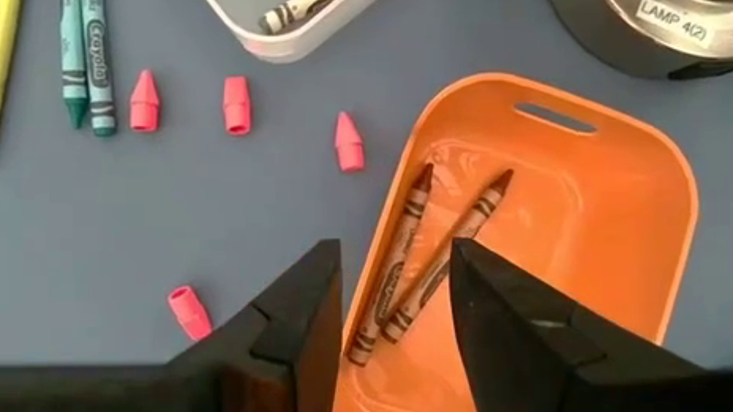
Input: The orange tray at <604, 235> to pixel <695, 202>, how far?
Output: ~1.7 inches
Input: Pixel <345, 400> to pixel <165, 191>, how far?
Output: ~4.7 inches
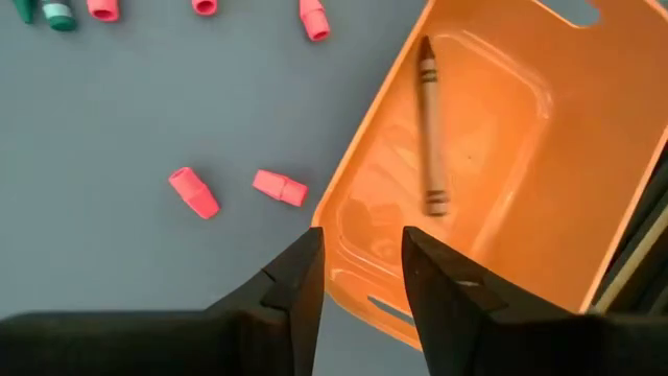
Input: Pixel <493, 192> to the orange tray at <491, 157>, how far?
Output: ~0.7 inches
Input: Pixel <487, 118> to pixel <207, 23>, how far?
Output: ~5.7 inches
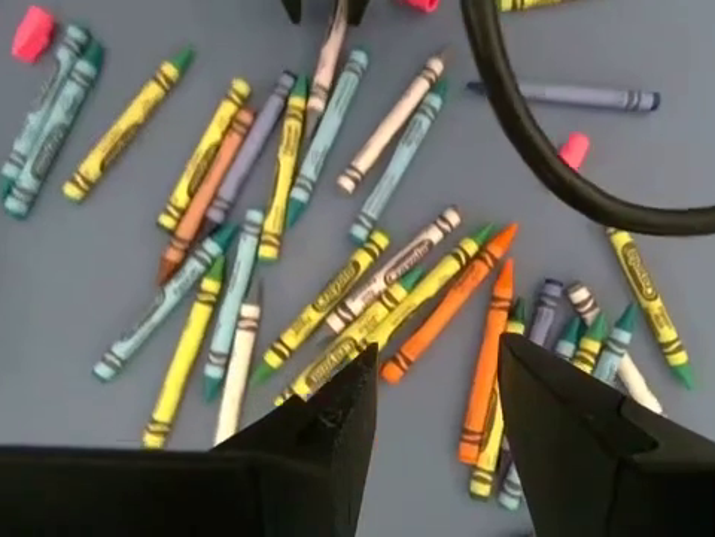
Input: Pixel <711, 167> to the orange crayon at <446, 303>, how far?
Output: ~5.9 inches
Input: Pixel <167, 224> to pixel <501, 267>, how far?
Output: ~6.1 inches
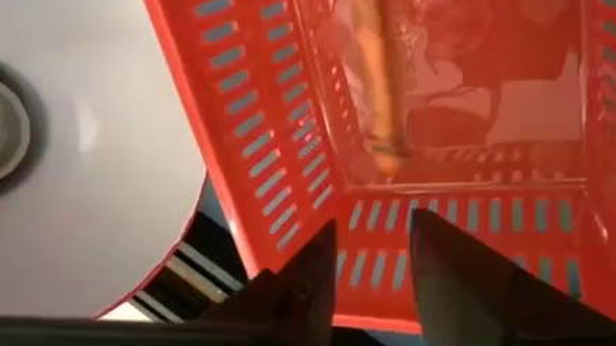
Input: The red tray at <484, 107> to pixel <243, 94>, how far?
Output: ~3.1 inches
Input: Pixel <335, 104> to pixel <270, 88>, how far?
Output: ~1.2 inches
